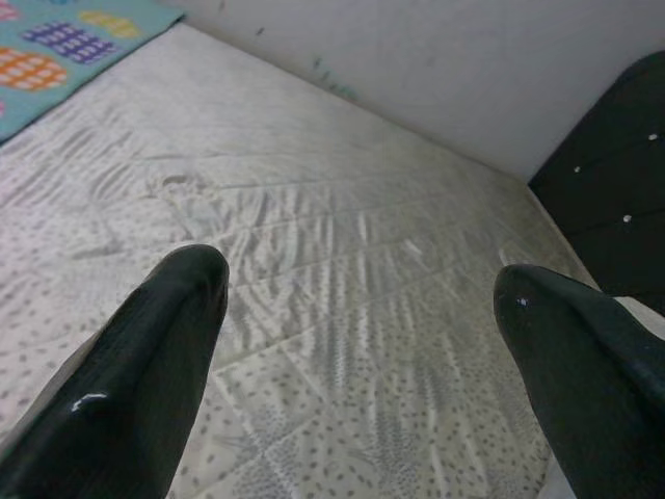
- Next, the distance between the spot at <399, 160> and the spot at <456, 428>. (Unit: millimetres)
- 716mm
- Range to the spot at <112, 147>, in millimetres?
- 628mm
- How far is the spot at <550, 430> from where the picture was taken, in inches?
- 3in
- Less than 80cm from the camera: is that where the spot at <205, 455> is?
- Yes
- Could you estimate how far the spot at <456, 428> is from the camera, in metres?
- 0.53m
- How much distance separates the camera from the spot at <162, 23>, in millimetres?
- 1015mm
